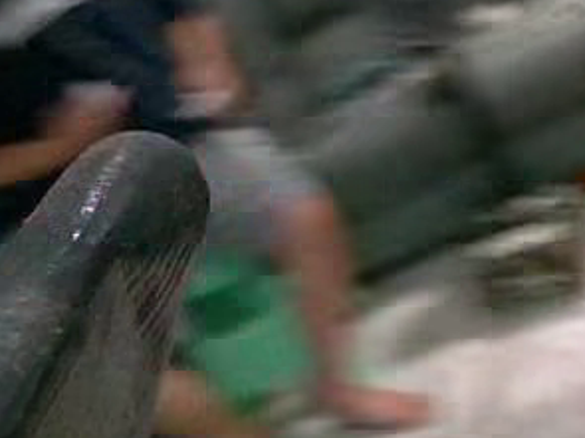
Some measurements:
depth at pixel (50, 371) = 6.6 cm
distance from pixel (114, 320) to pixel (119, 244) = 0.7 cm
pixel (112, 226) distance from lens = 8.0 cm
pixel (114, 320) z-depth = 7.7 cm
